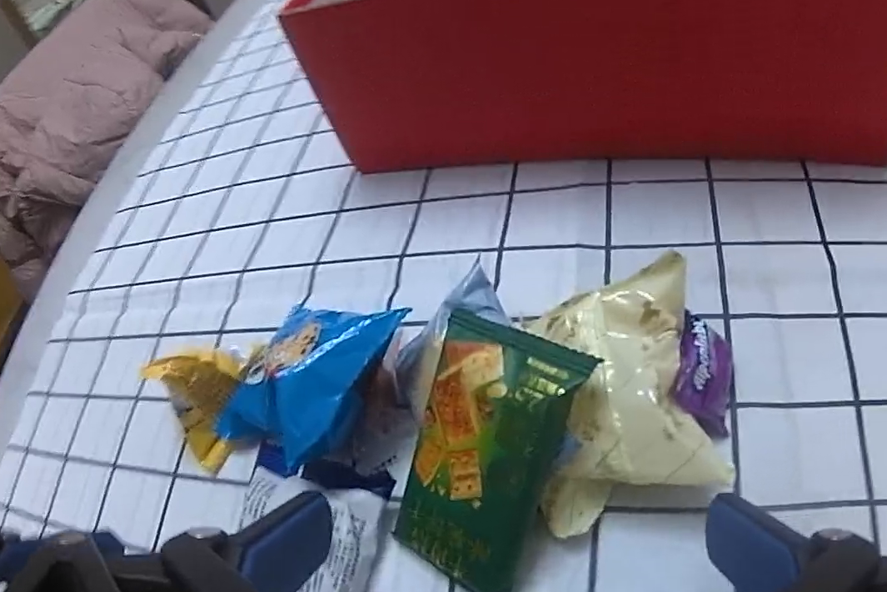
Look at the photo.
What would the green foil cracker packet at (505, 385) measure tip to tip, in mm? 81 mm.
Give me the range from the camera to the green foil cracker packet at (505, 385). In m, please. Around 0.18 m.
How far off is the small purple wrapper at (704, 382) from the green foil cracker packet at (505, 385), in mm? Straight line: 68 mm.
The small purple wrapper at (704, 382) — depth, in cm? I'd estimate 20 cm.
